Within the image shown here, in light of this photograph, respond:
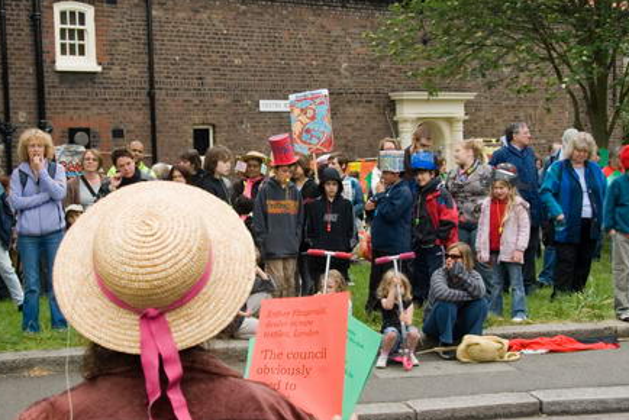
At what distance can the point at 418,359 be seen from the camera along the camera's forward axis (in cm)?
871

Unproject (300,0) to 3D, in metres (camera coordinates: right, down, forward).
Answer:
(-0.33, -4.96, 22.10)

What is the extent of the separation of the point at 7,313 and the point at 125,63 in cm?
1032

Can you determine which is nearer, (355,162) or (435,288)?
(435,288)

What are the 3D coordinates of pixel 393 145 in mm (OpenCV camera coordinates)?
(1059, -866, 12565)

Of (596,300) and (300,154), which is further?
(300,154)

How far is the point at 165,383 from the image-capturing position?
6.12 feet

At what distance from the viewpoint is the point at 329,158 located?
514 inches

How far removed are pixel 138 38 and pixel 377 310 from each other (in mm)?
12019

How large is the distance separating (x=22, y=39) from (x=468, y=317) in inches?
518

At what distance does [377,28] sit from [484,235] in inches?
546

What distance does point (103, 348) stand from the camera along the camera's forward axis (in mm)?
1966

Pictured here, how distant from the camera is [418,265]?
10439 millimetres

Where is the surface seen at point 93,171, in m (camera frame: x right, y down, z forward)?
(-2.54, -0.44, 10.62)

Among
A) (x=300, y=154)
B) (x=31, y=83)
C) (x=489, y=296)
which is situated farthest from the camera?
(x=31, y=83)

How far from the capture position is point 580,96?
2603 centimetres

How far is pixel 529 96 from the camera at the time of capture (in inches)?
1018

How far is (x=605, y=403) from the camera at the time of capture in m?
7.39

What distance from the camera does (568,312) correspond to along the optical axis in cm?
993

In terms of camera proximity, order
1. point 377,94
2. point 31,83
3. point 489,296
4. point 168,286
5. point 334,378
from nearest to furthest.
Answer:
point 168,286, point 334,378, point 489,296, point 31,83, point 377,94

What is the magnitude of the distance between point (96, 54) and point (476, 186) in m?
11.4

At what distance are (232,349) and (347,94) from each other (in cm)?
1490

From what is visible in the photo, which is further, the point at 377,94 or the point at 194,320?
the point at 377,94
